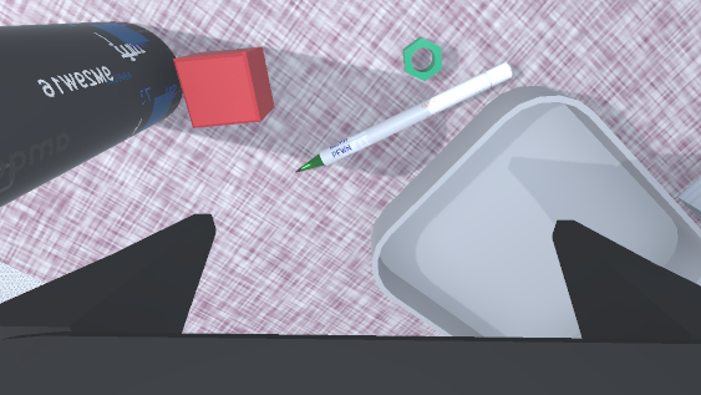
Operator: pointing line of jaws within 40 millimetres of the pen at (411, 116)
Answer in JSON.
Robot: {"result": true}
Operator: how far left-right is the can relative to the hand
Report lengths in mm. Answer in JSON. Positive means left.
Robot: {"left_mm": 103}
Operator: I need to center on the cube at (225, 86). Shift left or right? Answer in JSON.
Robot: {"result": "left"}
